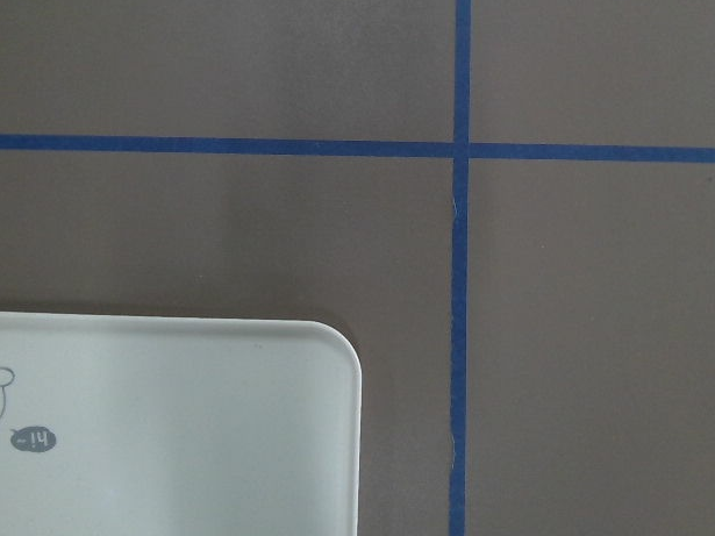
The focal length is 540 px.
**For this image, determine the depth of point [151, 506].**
33.4 cm.

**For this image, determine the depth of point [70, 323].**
33.7 cm.

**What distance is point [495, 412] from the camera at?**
34.2 cm.

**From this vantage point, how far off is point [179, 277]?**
34.3 cm.

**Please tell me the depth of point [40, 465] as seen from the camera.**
33.4 cm.

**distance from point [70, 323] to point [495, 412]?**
27.5 cm.

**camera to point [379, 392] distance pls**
34.1 cm.

